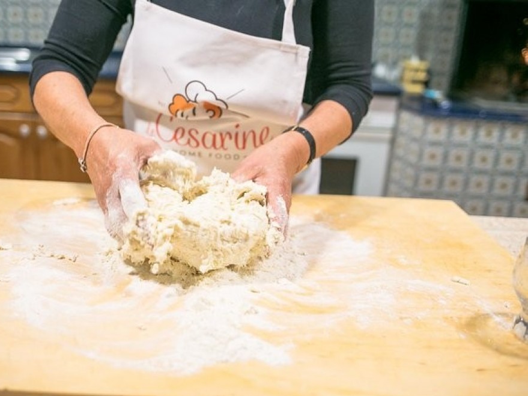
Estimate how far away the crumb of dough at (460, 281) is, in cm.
82.8
